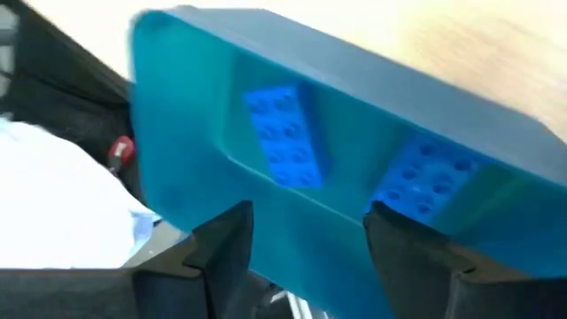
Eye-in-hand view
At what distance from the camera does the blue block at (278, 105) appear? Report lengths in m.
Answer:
approximately 0.156 meters
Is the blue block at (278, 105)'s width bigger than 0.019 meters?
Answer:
yes
